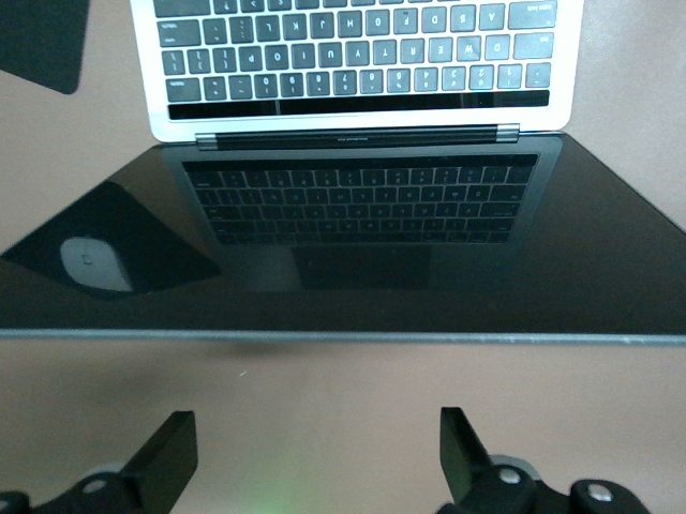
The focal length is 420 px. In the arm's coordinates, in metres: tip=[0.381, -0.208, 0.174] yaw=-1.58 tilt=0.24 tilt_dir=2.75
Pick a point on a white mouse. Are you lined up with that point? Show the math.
White mouse: pixel (91, 261)
Going straight down, the gripper lands at: (352, 271)
Offset right in the image ~ -0.098 m
Offset up in the image ~ 0.059 m
Image right, in the arm's axes = (cos(yaw), sin(yaw)) = (cos(-1.58), sin(-1.58)) = (-0.009, -1.000)
Image up, in the arm's axes = (-sin(yaw), cos(yaw)) = (1.000, -0.009)
Move = offset right * image right + offset up * image up = -0.098 * (-0.009, -1.000) + 0.059 * (1.000, -0.009) = (0.060, 0.097) m
Goal = tip + move = (0.381, -0.208) + (0.060, 0.097) = (0.441, -0.111) m
Distance to move = sqrt(0.060**2 + 0.097**2) = 0.114 m
Lined up (within 0.02 m)? 0.114 >= 0.02, so no
